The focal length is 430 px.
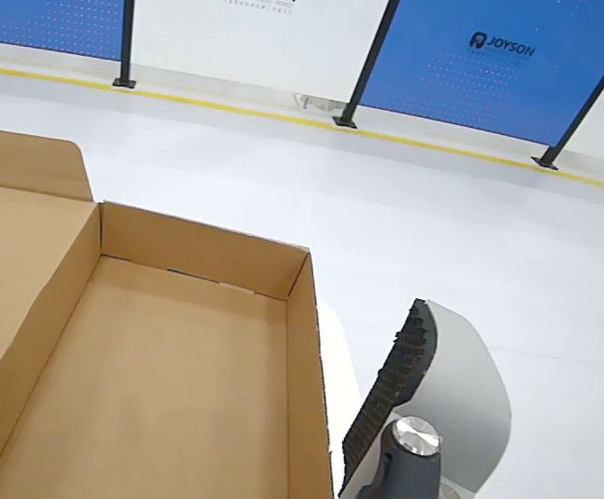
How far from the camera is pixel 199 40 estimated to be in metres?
2.12

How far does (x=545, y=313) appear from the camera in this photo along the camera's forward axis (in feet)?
5.55

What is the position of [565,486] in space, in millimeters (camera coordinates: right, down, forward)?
(650, 586, 1155)

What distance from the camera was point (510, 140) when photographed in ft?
9.03

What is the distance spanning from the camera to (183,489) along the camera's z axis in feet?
0.87

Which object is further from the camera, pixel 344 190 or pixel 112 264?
pixel 344 190

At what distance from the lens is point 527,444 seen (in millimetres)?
1217

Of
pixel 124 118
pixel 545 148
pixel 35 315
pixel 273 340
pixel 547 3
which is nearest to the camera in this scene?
pixel 35 315

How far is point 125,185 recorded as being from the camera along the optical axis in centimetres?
151.7

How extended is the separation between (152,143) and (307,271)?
1611 millimetres

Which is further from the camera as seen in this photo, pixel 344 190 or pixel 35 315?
pixel 344 190

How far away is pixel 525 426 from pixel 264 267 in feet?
3.77

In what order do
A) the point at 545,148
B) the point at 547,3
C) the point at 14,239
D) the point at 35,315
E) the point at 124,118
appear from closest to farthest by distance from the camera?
the point at 35,315 < the point at 14,239 < the point at 124,118 < the point at 547,3 < the point at 545,148

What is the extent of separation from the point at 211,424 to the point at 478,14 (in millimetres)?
2397

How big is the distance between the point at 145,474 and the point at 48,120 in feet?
6.30

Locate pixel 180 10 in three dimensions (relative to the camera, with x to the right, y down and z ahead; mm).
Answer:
(-567, -1110, 2033)

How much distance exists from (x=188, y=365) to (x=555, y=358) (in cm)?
149.2

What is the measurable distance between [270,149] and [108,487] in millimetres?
1903

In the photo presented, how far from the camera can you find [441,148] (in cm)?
261.3

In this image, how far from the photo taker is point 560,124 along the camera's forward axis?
261.6 cm

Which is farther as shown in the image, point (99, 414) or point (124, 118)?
point (124, 118)

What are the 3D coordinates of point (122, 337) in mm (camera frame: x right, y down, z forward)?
(-153, 75, 344)

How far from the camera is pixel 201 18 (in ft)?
6.78
